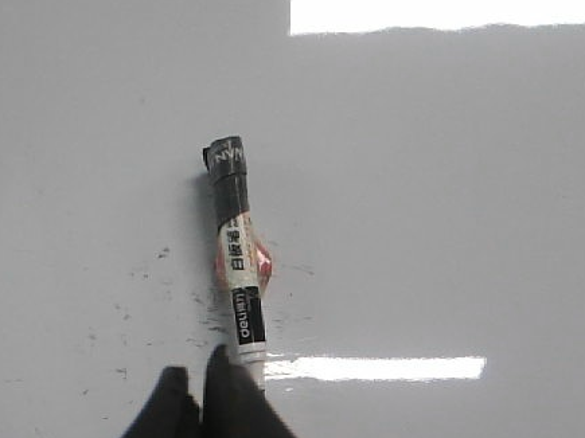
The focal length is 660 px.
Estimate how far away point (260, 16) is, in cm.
38.1
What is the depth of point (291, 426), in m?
0.336
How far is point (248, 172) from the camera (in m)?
0.363
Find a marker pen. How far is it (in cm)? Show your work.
Position in the image: (244, 262)
Endpoints: (223, 139), (263, 382)
Size in the image = √((263 − 223)² + (382 − 139)²) = 246 px
True size ≈ 12.4 cm
Depth = focal length × true size ÷ size in the image = 660 × 12.4 ÷ 246 = 33.3 cm
